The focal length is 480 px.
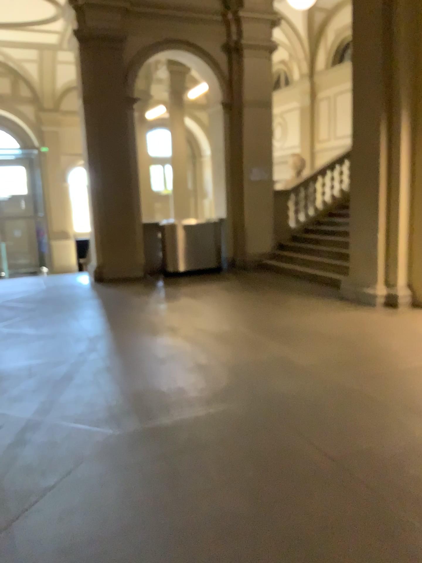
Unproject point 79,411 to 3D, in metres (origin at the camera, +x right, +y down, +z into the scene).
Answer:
(-0.92, 0.91, 3.33)

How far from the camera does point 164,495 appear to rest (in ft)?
7.76

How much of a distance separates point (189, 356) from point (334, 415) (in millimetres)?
1613

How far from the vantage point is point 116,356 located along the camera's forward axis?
442 centimetres

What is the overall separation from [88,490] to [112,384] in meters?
1.38

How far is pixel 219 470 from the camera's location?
256cm

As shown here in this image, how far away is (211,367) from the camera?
410cm

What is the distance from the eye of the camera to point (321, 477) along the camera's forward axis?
8.09ft

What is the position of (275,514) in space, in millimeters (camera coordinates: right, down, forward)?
(287, 1071, 2193)

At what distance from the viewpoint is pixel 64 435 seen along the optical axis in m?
2.99

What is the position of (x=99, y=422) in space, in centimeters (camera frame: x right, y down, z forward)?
(-74, 94, 316)

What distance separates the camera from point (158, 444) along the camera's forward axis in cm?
285

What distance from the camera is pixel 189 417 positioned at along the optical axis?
3.19 metres

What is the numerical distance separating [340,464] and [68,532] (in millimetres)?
1407

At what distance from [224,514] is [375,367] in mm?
2187

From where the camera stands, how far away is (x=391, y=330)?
4.91 meters
